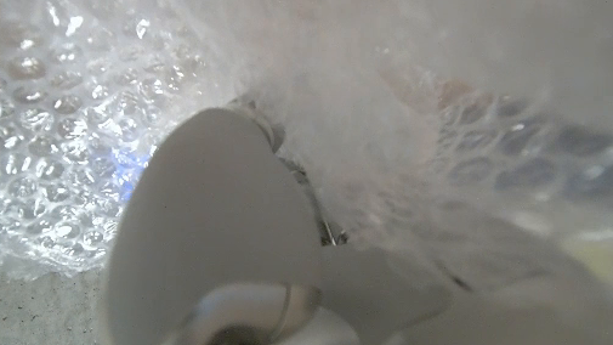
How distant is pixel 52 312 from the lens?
63.6cm

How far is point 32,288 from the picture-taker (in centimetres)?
60.3

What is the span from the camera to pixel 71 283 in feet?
2.224

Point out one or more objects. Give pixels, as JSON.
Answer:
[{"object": "bubble wrap", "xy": [39, 168]}]

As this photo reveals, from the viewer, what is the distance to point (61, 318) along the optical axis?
0.650 meters

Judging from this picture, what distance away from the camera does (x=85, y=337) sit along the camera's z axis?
697 millimetres
